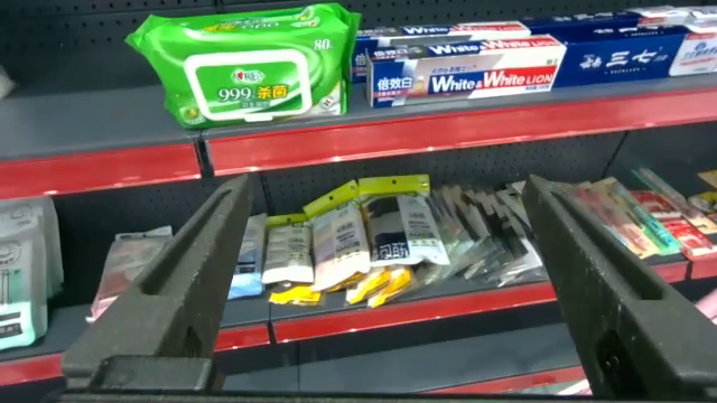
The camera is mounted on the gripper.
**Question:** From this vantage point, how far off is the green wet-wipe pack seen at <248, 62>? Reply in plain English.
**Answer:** It's about 350mm away.

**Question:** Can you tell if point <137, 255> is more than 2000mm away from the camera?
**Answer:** nope

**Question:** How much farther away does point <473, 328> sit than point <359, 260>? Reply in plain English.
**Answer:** It's 352mm deeper.

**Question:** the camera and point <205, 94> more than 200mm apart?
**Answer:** yep

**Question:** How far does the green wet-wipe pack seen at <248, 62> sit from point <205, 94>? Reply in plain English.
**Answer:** I get 58mm.

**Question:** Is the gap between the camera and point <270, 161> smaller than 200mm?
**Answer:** nope

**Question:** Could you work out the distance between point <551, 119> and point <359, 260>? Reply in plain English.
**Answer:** ~391mm

